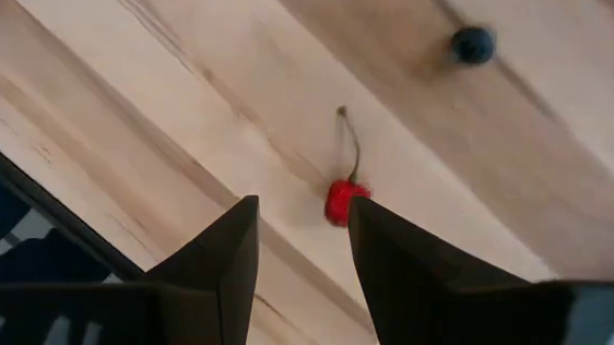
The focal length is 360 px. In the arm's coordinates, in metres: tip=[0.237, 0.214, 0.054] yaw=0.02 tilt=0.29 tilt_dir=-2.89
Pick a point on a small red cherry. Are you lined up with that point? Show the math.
Small red cherry: pixel (340, 201)
Going straight down, the gripper lands at: (335, 138)
Offset right in the picture ≈ 0.005 m
Offset up in the picture ≈ -0.028 m
Picture right, in the arm's axes = (cos(yaw), sin(yaw)) = (cos(0.02), sin(0.02)) = (1.000, 0.020)
Picture up, in the arm's axes = (-sin(yaw), cos(yaw)) = (-0.020, 1.000)
Move = offset right × picture right + offset up × picture up = 0.005 × (1.000, 0.020) + (-0.028) × (-0.020, 1.000) = (0.006, -0.028) m
Goal = tip + move = (0.237, 0.214) + (0.006, -0.028) = (0.243, 0.186) m
Length of the move = √(0.006² + (-0.028)²) = 0.029 m
Lined up (within 0.02 m)? 0.029 ≥ 0.02, so no
